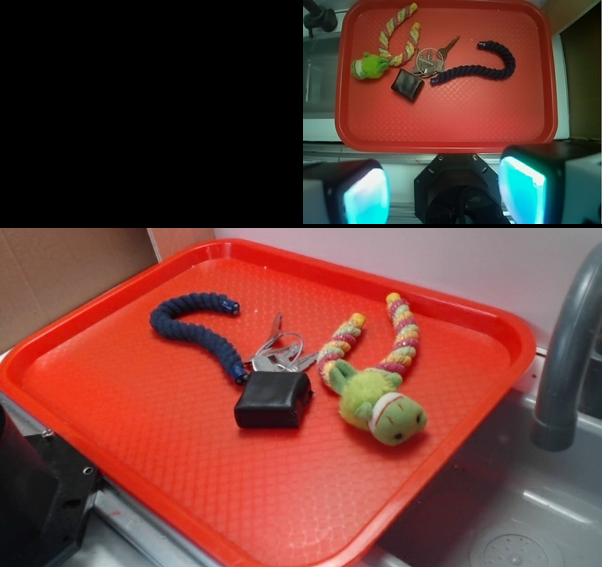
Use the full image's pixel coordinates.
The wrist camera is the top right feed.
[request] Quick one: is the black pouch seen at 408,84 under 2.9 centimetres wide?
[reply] no
